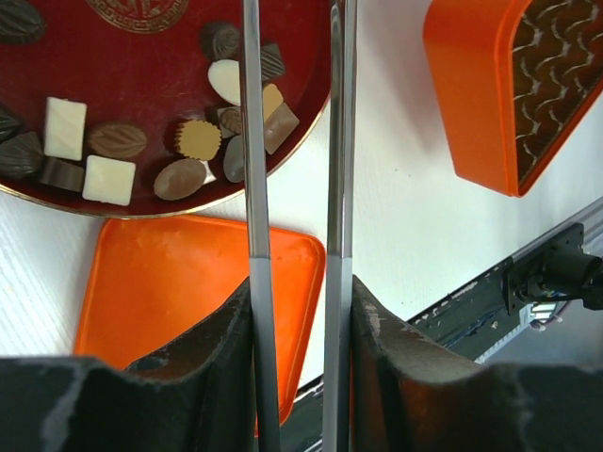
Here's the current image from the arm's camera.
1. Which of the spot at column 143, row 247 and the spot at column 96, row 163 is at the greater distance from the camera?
the spot at column 143, row 247
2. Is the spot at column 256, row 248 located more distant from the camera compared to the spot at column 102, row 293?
no
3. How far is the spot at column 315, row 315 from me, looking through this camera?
around 386 mm
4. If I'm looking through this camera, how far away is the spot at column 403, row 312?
around 451 mm
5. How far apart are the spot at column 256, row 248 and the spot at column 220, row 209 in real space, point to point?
around 214 mm
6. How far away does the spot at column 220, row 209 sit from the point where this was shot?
around 315 mm
